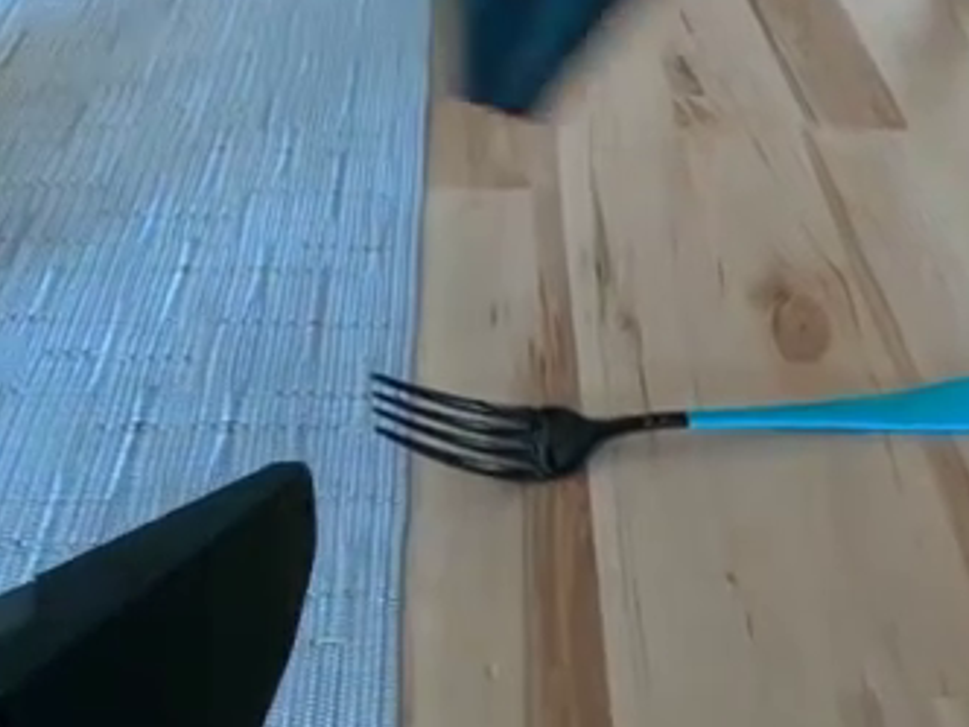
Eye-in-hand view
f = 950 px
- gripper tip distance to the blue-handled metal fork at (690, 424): 13 cm
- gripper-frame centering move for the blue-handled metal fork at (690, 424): 1 cm right / 4 cm down
